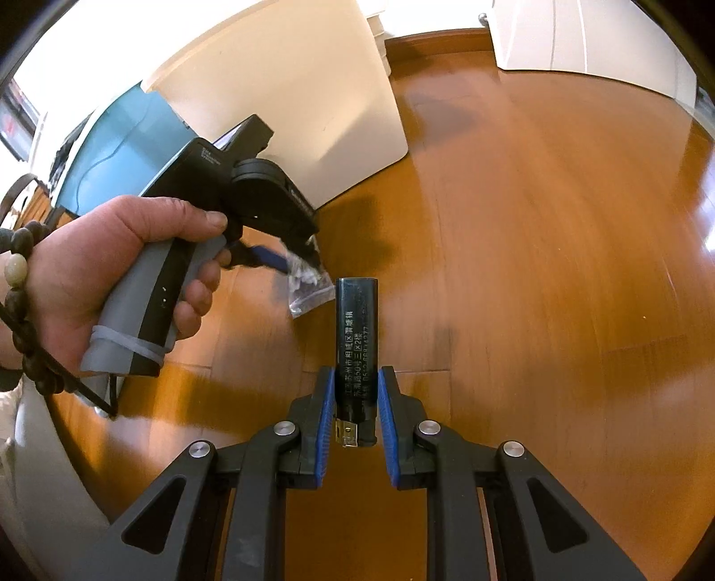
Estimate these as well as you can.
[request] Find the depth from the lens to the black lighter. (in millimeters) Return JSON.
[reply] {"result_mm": 124}
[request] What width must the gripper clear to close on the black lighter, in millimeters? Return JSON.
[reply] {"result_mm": 19}
